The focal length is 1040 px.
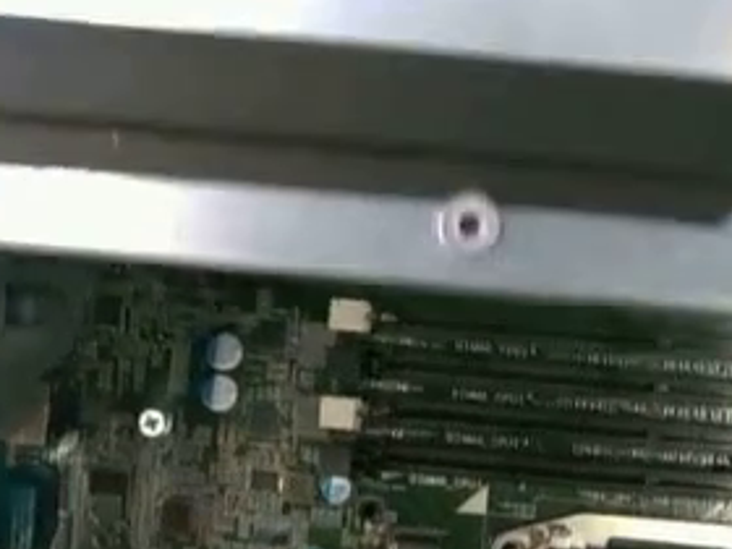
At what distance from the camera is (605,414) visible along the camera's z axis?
0.771 feet

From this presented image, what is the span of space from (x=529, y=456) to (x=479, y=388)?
0.74 inches

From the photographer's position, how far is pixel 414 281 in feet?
0.28

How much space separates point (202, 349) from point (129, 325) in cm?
1.8

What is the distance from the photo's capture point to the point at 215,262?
84 millimetres

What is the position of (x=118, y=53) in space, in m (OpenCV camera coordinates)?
(-0.020, -0.018, 0.083)

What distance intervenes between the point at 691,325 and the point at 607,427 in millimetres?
30

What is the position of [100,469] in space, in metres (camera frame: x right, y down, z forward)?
(-0.060, 0.044, 0.234)

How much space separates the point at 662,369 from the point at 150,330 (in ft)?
0.38

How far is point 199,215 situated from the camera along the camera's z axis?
84 millimetres

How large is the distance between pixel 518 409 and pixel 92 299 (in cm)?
10.0

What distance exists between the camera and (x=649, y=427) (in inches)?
9.24

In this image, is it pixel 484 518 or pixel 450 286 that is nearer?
pixel 450 286

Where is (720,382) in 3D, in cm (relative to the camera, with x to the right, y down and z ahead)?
(8.0, 2.4, 23.5)

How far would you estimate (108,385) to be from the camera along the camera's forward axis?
0.23m

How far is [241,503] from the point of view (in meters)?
0.23

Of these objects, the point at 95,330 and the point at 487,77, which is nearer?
the point at 487,77

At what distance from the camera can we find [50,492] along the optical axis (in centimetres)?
23.1

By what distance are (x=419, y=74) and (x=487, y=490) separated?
0.17 meters

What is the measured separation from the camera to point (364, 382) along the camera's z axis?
224 millimetres
